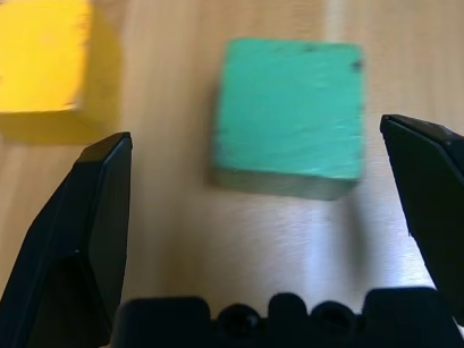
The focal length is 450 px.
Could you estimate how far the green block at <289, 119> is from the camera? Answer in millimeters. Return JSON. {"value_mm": 125}
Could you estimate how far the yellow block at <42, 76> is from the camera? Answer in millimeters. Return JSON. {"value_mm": 135}
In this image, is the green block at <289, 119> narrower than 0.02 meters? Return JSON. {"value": false}
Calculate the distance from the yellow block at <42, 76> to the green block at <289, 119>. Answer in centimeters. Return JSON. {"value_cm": 7.5}
